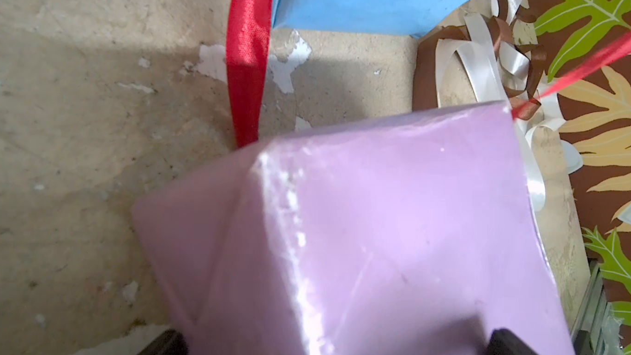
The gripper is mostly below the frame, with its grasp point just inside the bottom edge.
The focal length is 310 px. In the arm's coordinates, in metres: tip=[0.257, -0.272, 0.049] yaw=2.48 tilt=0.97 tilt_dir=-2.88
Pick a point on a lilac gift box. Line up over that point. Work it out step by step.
Lilac gift box: pixel (377, 258)
Going straight down, the gripper lands at: (339, 349)
Offset right in the picture ≈ -0.013 m (as if seen from straight overhead; perspective puts the point's pixel right of the landing spot)
Offset up in the picture ≈ 0.025 m
Picture right, in the arm's axes = (cos(yaw), sin(yaw)) = (cos(2.48), sin(2.48)) = (-0.789, 0.614)
Picture up, in the arm's axes = (-sin(yaw), cos(yaw)) = (-0.614, -0.789)
Move = offset right × picture right + offset up × picture up = -0.013 × (-0.789, 0.614) + 0.025 × (-0.614, -0.789) = (-0.005, -0.028) m
Goal = tip + move = (0.257, -0.272) + (-0.005, -0.028) = (0.252, -0.300) m
Length of the move = √((-0.005)² + (-0.028)²) = 0.028 m
Lined up to begin with (within 0.02 m)? 0.028 ≥ 0.02, so no
